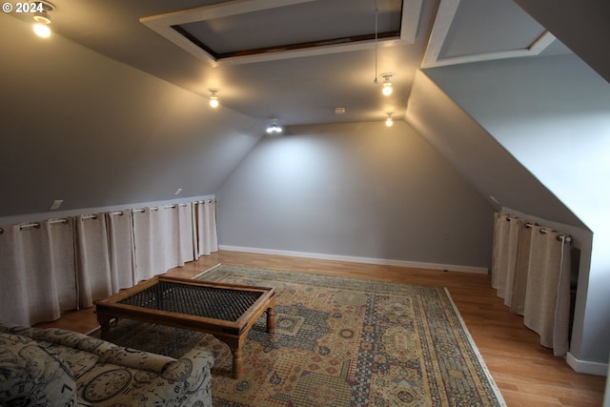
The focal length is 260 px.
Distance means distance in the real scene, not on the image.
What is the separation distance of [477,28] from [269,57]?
138cm

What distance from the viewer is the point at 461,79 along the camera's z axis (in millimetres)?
2010

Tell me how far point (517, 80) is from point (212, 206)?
4.83 meters

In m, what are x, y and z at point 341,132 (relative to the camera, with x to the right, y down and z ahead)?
(0.64, -1.24, 4.56)

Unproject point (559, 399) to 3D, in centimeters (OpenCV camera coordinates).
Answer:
(174, 135, 179)

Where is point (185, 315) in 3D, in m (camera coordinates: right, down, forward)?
(-0.95, 0.90, 2.08)

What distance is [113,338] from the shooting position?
2.42m

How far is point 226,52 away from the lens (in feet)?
6.82

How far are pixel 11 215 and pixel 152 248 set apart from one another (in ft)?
5.27

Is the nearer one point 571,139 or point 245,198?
point 571,139

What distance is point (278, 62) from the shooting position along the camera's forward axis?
2105 millimetres

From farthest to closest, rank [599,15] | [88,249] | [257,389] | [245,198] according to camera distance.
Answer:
[245,198] → [88,249] → [257,389] → [599,15]

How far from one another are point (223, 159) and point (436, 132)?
10.9 ft

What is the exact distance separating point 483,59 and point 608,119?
93 centimetres

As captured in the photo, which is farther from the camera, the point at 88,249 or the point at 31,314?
the point at 88,249

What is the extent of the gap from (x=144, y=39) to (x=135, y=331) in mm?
2551

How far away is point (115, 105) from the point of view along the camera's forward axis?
2293 mm

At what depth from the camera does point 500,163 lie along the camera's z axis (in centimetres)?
233

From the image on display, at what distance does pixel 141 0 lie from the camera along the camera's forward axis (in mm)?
1363

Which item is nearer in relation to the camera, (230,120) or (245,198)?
(230,120)

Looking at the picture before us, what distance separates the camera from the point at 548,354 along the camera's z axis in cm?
226

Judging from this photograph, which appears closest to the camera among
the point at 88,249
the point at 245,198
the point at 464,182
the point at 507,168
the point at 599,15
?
the point at 599,15

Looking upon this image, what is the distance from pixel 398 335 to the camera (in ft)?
8.20
